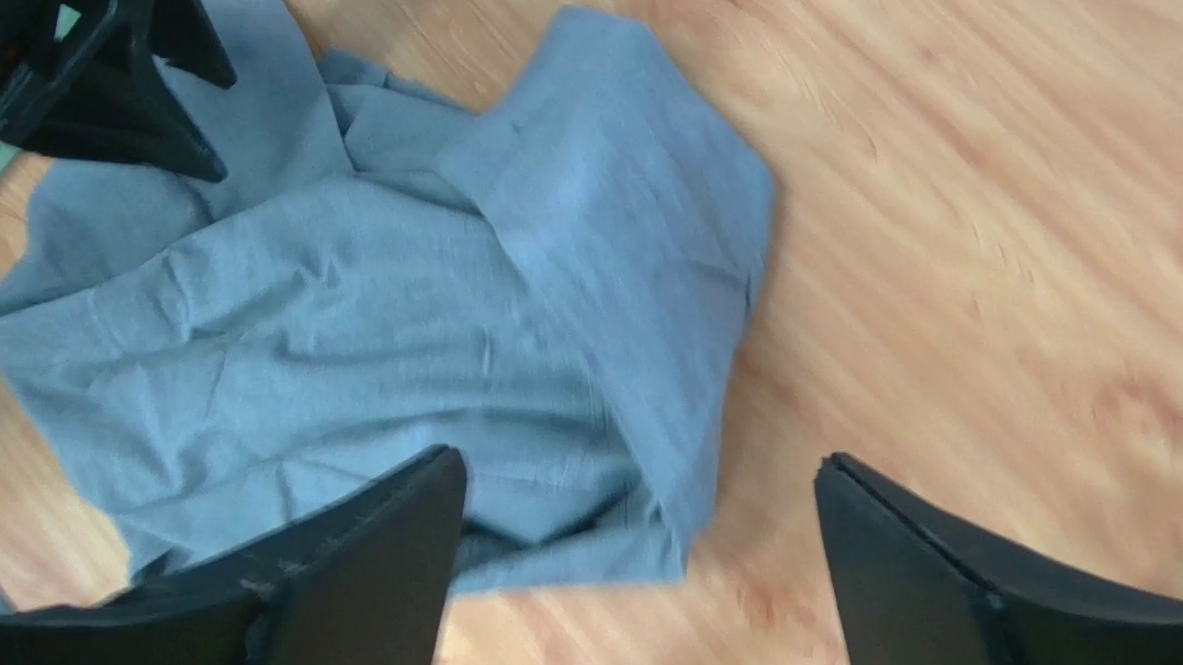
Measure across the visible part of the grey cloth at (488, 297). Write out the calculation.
Actual size ~ 38.1 cm
Edge pixels: (12, 270), (749, 313)
Size in pixels = sqrt((749 - 12)**2 + (313 - 270)**2) = 738 px
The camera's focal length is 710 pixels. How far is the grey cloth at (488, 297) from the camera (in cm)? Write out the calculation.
Depth = focal length * actual size / size in pixels = 710 * 38.1 / 738 = 36.7 cm
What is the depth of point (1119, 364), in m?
0.319
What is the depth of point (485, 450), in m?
0.341
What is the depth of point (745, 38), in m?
0.358
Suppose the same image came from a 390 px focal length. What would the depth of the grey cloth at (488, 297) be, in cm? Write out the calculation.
Depth = focal length * actual size / size in pixels = 390 * 38.1 / 738 = 20.1 cm
